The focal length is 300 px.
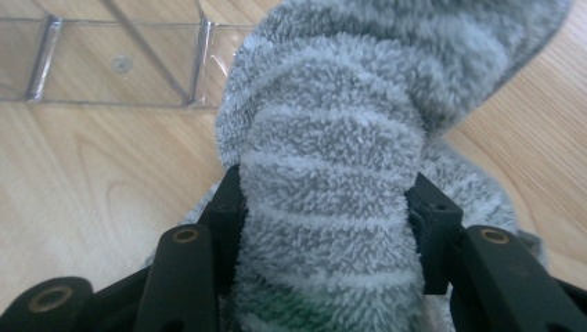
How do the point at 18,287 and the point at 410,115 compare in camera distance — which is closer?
the point at 410,115

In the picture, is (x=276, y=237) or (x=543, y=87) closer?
(x=276, y=237)

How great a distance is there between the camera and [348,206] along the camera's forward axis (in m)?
0.067

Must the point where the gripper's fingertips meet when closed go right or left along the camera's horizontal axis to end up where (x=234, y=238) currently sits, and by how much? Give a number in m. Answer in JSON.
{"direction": "left", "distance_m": 0.023}

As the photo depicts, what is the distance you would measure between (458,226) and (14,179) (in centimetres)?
18.1

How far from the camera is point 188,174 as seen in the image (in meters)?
0.136

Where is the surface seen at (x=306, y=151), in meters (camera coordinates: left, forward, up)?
(-0.003, 0.070, 0.003)

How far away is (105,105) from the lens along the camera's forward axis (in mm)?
145

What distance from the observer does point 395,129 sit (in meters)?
0.070

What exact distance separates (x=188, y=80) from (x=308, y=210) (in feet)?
0.360

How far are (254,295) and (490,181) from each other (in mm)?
95

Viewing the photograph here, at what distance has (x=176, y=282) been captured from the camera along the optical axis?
5.4 cm

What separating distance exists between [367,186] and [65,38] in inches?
6.88

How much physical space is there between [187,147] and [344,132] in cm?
9.3

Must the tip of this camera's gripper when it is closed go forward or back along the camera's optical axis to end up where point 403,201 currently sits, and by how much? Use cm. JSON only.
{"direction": "back", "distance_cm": 3.7}

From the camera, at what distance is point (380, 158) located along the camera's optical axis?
6.9cm

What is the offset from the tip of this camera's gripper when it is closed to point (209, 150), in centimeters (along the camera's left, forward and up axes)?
(4.7, 2.6, 1.4)

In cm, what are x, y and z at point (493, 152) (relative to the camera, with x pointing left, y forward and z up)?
(-9.1, 13.6, 0.6)

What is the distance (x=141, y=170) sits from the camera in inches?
5.40

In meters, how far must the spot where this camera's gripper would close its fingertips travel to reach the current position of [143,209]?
0.079

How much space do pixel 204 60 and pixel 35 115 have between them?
0.281 feet

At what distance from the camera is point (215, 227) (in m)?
0.072

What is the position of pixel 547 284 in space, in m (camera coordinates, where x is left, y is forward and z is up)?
(-0.046, 0.054, -0.022)

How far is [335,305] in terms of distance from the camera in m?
0.060

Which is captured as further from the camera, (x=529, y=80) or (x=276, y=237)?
(x=529, y=80)
